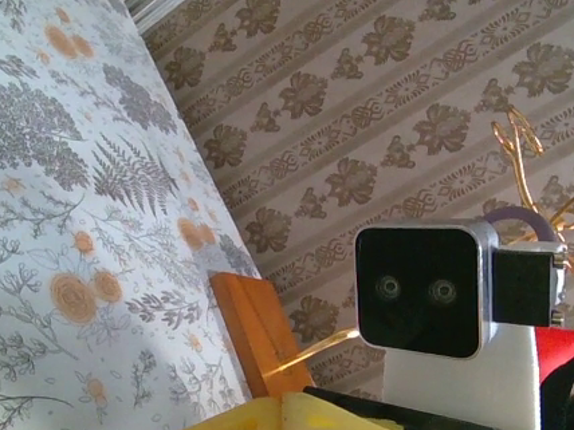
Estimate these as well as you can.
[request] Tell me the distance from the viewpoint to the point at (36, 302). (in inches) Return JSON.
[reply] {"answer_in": 13.0}
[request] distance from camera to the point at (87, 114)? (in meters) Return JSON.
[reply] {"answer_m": 0.508}
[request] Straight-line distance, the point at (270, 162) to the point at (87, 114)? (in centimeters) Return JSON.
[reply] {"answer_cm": 29.6}
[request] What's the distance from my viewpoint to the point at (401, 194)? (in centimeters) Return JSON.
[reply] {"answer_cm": 69.2}
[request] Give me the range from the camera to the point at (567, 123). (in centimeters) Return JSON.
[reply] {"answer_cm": 63.6}
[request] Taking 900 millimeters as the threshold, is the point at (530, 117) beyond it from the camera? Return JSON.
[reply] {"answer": false}
